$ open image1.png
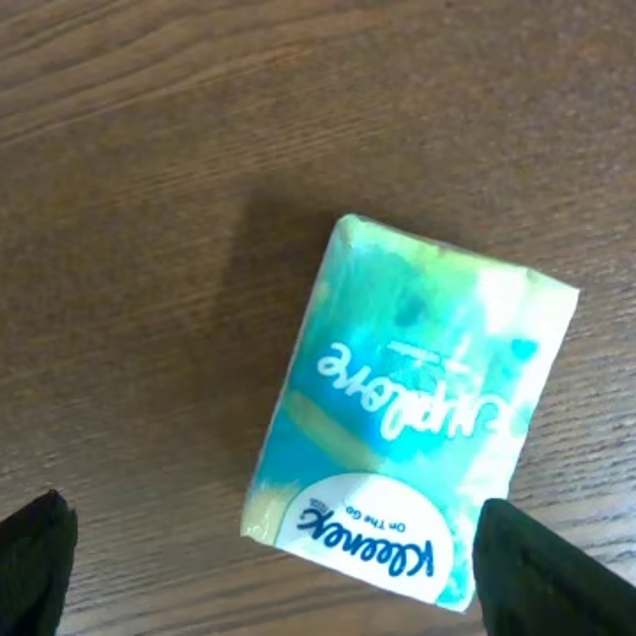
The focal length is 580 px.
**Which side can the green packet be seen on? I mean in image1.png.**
Right

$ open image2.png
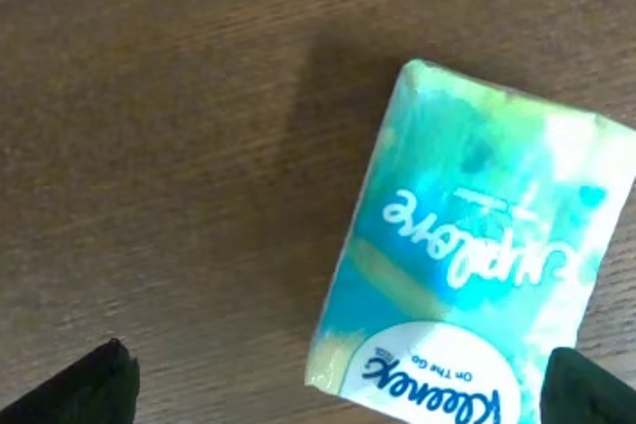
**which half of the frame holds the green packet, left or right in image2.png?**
Right

